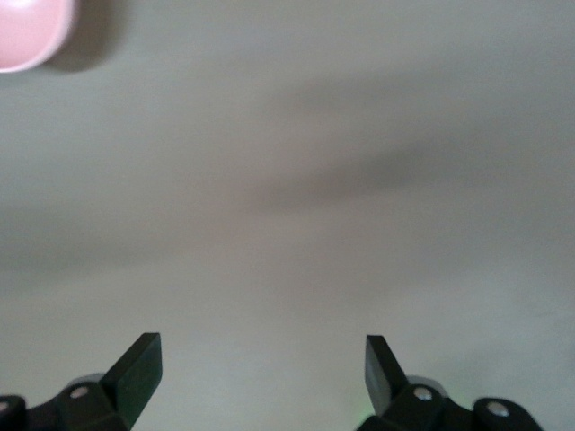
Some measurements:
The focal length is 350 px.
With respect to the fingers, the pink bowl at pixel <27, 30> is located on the left.
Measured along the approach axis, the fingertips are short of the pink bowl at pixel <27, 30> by six inches.
